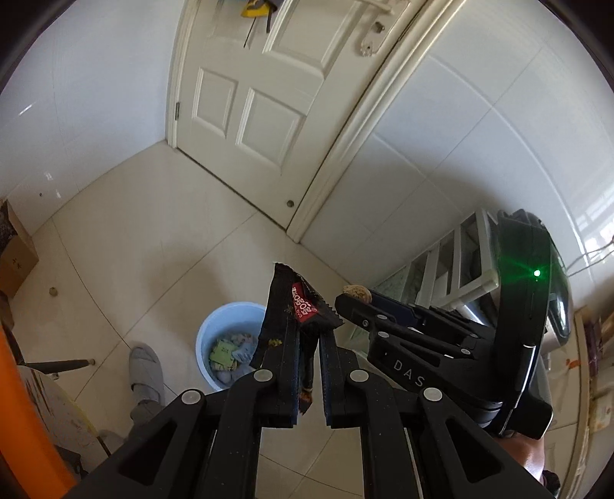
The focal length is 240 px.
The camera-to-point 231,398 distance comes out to 6.1 centimetres.
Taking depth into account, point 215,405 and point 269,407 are 1.8 centimetres apart.
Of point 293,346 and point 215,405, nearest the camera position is point 215,405.
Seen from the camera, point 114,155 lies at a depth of 56.4 centimetres.
